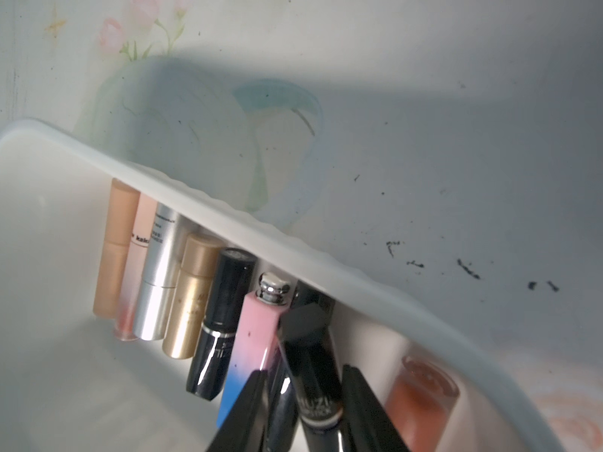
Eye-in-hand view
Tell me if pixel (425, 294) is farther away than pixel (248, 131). No
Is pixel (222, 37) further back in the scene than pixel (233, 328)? Yes
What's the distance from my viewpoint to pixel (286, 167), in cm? 13.8 cm
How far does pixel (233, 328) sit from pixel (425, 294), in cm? 9.4 cm
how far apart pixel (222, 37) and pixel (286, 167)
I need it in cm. 8.5 cm
